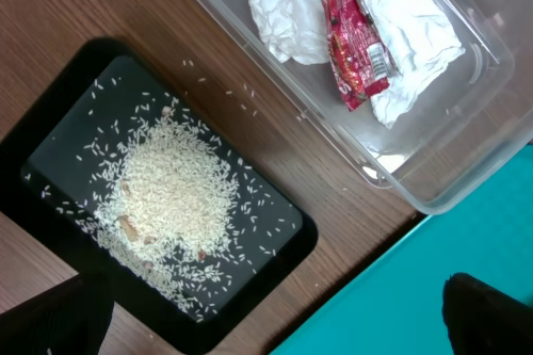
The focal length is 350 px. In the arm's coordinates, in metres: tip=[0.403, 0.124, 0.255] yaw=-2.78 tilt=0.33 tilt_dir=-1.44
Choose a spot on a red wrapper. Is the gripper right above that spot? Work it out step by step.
Red wrapper: at (360, 60)
Where the gripper would land: (259, 161)
Gap right in the image ≈ 0.091 m
Gap up in the image ≈ 0.098 m
Image right, in the arm's axes = (cos(yaw), sin(yaw)) = (cos(-2.78), sin(-2.78)) = (-0.935, -0.354)
Image up, in the arm's axes = (-sin(yaw), cos(yaw)) = (0.354, -0.935)
Move = gap right × image right + gap up × image up = 0.091 × (-0.935, -0.354) + 0.098 × (0.354, -0.935) = (-0.050, -0.124) m
New position = tip + move = (0.403, 0.124) + (-0.050, -0.124) = (0.353, 0.000) m
Distance to move = √((-0.050)² + (-0.124)²) = 0.134 m
Lined up (within 0.02 m)? 0.134 ≥ 0.02, so no
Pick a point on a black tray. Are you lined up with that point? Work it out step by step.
Black tray: at (105, 82)
Where the gripper would land: (259, 161)
Gap right in the image ≈ -0.149 m
Gap up in the image ≈ 0.076 m
Image right, in the arm's axes = (cos(yaw), sin(yaw)) = (cos(-2.78), sin(-2.78)) = (-0.935, -0.354)
Image up, in the arm's axes = (-sin(yaw), cos(yaw)) = (0.354, -0.935)
Move = gap right × image right + gap up × image up = -0.149 × (-0.935, -0.354) + 0.076 × (0.354, -0.935) = (0.166, -0.018) m
New position = tip + move = (0.403, 0.124) + (0.166, -0.018) = (0.569, 0.106) m
Distance to move = √(0.166² + (-0.018)²) = 0.167 m
Lined up (within 0.02 m)? 0.167 ≥ 0.02, so no
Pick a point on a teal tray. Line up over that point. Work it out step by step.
Teal tray: at (529, 236)
Where the gripper would land: (259, 161)
Gap right in the image ≈ 0.300 m
Gap up in the image ≈ -0.083 m
Image right, in the arm's axes = (cos(yaw), sin(yaw)) = (cos(-2.78), sin(-2.78)) = (-0.935, -0.354)
Image up, in the arm's axes = (-sin(yaw), cos(yaw)) = (0.354, -0.935)
Move = gap right × image right + gap up × image up = 0.300 × (-0.935, -0.354) + (-0.083) × (0.354, -0.935) = (-0.310, -0.029) m
New position = tip + move = (0.403, 0.124) + (-0.310, -0.029) = (0.093, 0.095) m
Distance to move = √((-0.310)² + (-0.029)²) = 0.311 m
Lined up already (within 0.02 m)? 0.311 ≥ 0.02, so no
